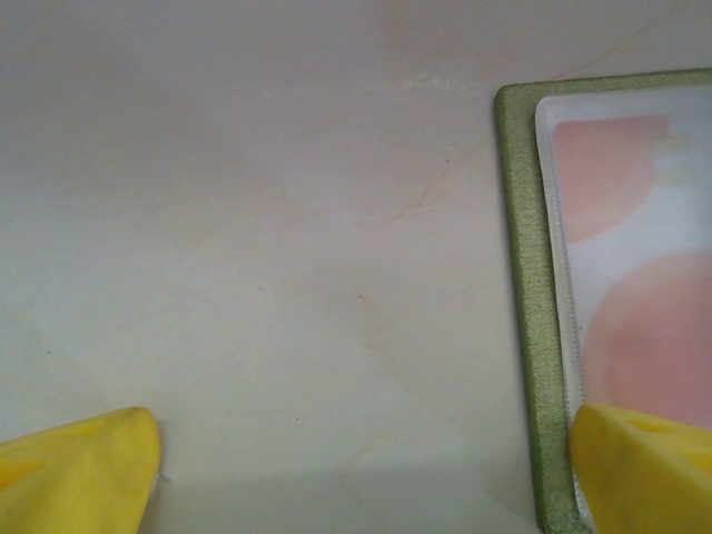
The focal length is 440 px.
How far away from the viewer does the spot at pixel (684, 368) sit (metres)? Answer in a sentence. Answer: Relative to the camera, the spot at pixel (684, 368) sits at a depth of 0.103m.
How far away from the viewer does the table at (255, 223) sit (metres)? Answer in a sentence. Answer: Relative to the camera, the table at (255, 223) sits at a depth of 0.103m.
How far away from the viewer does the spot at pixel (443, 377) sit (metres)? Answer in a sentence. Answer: Relative to the camera, the spot at pixel (443, 377) sits at a depth of 0.102m.
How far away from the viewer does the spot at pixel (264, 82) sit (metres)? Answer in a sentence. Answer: Relative to the camera, the spot at pixel (264, 82) sits at a depth of 0.106m.
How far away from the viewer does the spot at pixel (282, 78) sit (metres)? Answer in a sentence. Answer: Relative to the camera, the spot at pixel (282, 78) sits at a depth of 0.107m.
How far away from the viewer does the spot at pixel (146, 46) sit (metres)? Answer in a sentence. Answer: Relative to the camera, the spot at pixel (146, 46) sits at a depth of 0.106m.
